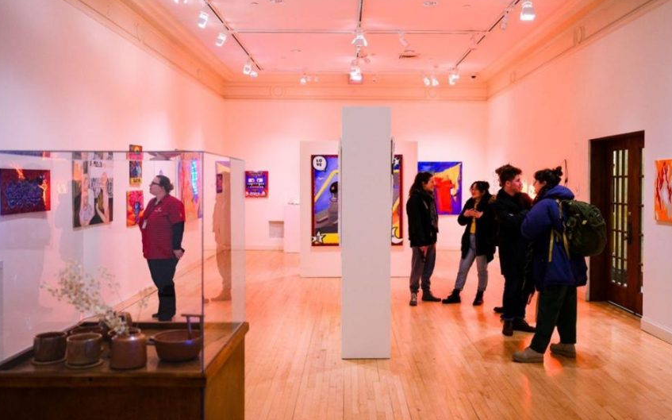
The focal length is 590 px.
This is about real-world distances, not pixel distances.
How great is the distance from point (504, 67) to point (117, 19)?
7863 millimetres

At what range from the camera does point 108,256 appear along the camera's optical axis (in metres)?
2.53

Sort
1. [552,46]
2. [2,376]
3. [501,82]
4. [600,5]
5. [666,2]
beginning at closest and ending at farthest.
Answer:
1. [2,376]
2. [666,2]
3. [600,5]
4. [552,46]
5. [501,82]

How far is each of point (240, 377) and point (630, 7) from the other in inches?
246

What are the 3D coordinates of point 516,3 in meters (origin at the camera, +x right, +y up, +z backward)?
(2.53, 2.90, -8.09)

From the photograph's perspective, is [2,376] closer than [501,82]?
Yes

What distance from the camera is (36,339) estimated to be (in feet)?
8.00

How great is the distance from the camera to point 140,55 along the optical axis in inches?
330

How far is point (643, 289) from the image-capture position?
642 cm

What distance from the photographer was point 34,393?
2318mm

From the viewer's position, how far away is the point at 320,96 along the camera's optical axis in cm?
1420

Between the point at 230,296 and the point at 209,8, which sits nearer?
the point at 230,296

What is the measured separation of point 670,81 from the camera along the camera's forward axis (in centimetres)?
582

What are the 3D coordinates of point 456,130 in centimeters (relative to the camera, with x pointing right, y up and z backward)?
(295, 194, -1420)

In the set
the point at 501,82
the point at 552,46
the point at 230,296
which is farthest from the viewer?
the point at 501,82

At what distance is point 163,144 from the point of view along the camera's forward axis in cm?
952

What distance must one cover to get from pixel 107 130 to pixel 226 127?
7051mm

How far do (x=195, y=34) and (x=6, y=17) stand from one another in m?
5.13

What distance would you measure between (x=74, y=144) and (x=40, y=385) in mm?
4747

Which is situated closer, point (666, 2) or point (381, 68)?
point (666, 2)

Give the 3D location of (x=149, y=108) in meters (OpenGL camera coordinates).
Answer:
(-2.78, 1.52, -8.84)

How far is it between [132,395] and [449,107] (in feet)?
42.2

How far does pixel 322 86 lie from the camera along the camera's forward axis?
14.1 m
